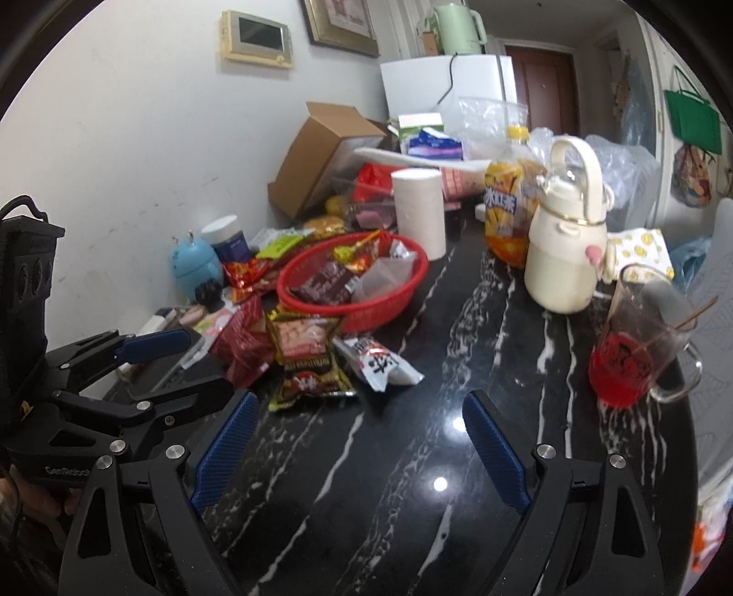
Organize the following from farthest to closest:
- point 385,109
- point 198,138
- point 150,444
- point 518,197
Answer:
point 385,109, point 198,138, point 518,197, point 150,444

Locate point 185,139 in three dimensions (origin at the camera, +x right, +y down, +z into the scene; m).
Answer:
(-0.327, -0.324, 0.377)

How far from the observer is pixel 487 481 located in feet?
0.550

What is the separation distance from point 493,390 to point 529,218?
0.762ft

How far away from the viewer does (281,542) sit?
0.154m

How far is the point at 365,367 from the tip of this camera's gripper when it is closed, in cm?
11.1

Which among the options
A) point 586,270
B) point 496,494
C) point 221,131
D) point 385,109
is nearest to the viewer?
point 496,494

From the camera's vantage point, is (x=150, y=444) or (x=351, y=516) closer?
(x=150, y=444)

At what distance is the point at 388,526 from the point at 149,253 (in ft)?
1.668

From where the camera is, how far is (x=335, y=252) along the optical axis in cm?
38.3

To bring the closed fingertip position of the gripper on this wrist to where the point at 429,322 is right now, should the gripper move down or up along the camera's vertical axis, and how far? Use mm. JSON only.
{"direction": "up", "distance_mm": 26}

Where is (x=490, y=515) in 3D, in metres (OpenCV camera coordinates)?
(0.092, 0.143, 0.146)

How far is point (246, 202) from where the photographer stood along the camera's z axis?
55.1 cm

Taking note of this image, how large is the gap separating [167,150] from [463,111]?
0.667 meters

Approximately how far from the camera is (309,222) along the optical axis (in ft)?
1.883

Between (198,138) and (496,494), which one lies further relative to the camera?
(198,138)

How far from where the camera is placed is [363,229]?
549 millimetres

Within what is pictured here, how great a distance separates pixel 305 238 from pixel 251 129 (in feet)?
1.008

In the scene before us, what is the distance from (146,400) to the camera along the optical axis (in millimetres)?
94

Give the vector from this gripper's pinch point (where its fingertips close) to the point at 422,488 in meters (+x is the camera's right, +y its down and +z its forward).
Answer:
(0.045, 0.093, 0.047)

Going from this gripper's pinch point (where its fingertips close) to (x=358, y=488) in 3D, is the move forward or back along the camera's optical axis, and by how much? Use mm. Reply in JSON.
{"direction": "forward", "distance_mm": 56}

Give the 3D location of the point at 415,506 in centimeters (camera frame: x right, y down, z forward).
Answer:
(3.9, 13.9, 16.6)

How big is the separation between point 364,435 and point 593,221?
0.293 m

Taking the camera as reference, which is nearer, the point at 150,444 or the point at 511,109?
the point at 150,444

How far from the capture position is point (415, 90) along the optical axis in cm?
79.8

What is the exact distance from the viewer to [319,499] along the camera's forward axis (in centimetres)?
18.1

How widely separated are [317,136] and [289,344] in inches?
17.00
